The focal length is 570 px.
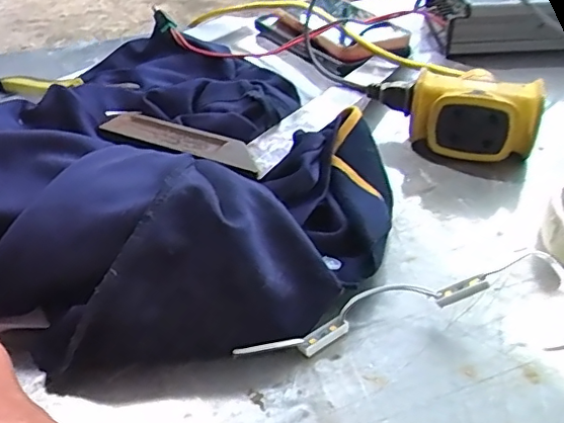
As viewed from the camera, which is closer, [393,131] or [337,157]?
[337,157]

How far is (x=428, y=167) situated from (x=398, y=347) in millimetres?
161

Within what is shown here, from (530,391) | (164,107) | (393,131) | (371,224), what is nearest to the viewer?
(530,391)

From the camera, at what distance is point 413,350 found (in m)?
0.260

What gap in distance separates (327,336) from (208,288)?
61mm

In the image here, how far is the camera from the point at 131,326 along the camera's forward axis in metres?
0.245

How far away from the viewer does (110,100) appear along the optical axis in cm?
36.5

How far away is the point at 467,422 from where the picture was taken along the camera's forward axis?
22.9 cm

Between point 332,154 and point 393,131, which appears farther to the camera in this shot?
point 393,131

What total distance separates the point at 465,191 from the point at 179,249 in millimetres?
206

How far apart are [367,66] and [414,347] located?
0.280m

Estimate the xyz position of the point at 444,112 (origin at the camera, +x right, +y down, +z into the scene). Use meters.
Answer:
(0.106, -0.064, 0.371)

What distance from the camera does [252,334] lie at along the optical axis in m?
0.244

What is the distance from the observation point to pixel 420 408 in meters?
0.235

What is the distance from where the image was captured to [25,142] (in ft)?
1.005

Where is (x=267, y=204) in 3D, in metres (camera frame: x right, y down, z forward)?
(-0.007, -0.003, 0.269)

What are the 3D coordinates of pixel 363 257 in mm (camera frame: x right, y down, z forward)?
(41, 23, 286)

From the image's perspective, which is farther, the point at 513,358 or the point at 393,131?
the point at 393,131

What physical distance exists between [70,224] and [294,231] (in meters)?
0.102

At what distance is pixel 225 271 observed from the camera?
0.244m

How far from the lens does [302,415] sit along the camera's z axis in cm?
23.5

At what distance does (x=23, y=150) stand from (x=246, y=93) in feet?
0.479

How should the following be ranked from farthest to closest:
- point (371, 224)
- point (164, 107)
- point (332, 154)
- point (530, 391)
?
point (164, 107) → point (332, 154) → point (371, 224) → point (530, 391)
